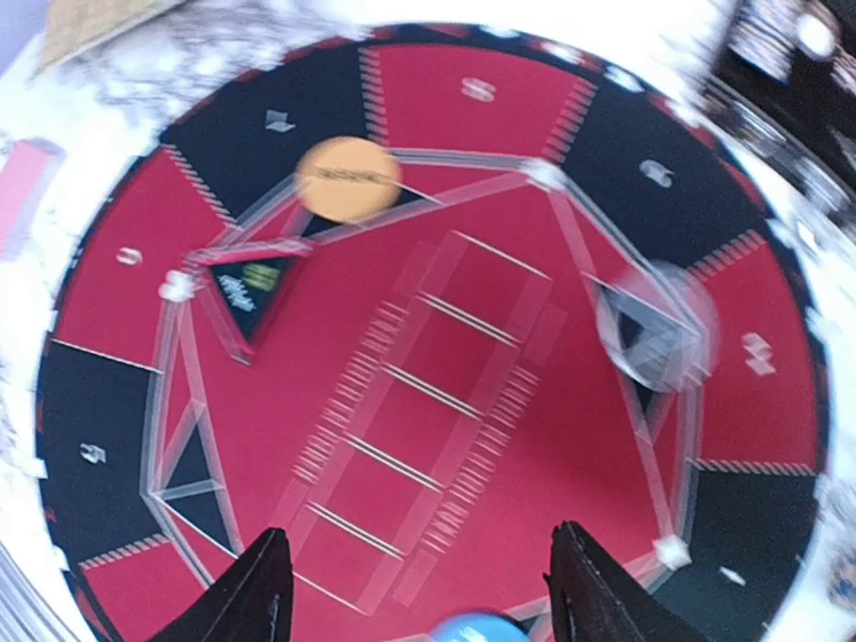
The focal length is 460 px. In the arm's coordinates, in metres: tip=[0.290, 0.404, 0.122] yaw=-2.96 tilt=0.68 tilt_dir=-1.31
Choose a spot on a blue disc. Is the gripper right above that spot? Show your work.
Blue disc: pixel (468, 625)
Going straight down, the gripper lands at: (435, 485)
Gap right in the image: about 0.016 m
Gap up in the image: about -0.070 m
Image right, in the arm's axes = (cos(yaw), sin(yaw)) = (cos(-2.96), sin(-2.96)) = (-0.984, -0.181)
Image up, in the arm's axes = (-sin(yaw), cos(yaw)) = (0.181, -0.984)
Move = gap right * image right + gap up * image up = 0.016 * (-0.984, -0.181) + (-0.070) * (0.181, -0.984) = (-0.028, 0.066) m
Target = tip + move = (0.290, 0.404) + (-0.028, 0.066) = (0.262, 0.470) m
Distance to move = sqrt((-0.028)^2 + 0.066^2) = 0.072 m
Lined up (within 0.02 m)? 0.072 >= 0.02, so no
